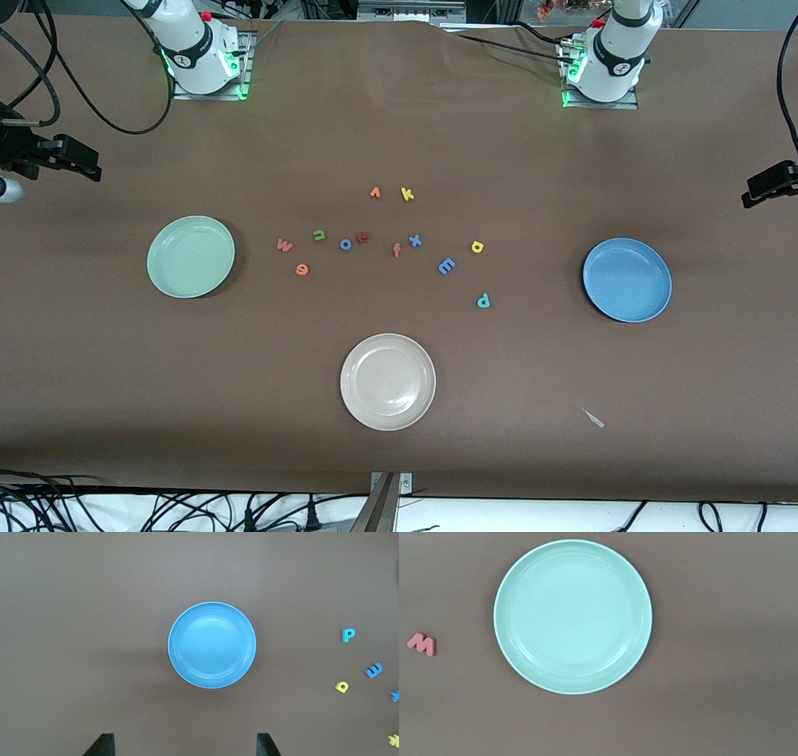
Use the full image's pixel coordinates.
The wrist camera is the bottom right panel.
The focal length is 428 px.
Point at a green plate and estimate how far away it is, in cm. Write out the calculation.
Location: (572, 616)
Edges: (517, 561), (628, 672)
Span in pixels = sqrt((628 - 517)^2 + (672 - 561)^2) = 157 px
Physical span: about 20.1 cm
Distance from the camera = focal length * physical span / span in pixels = 428 * 20.1 / 157 = 54.8 cm
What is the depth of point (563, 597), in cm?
55.0
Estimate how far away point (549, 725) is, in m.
0.601
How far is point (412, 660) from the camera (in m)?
0.580
